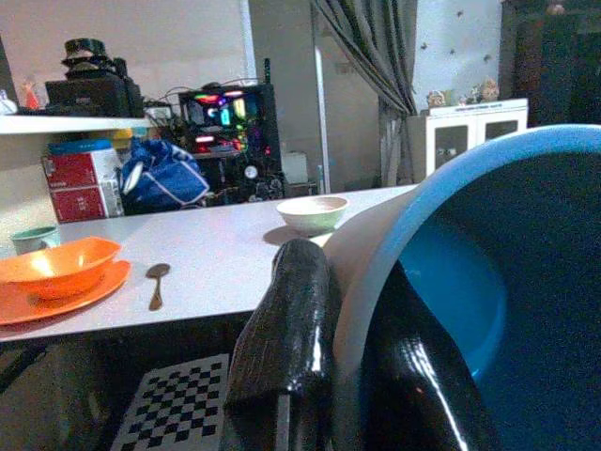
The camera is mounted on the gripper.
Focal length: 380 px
Point to the checkered board, then give the depth in inches. Format: JSON
Answer: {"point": [179, 409], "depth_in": 37.4}
Estimate the distance from the camera to the point at (464,251). I need it in inches. Format: JSON
Answer: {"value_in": 5.3}
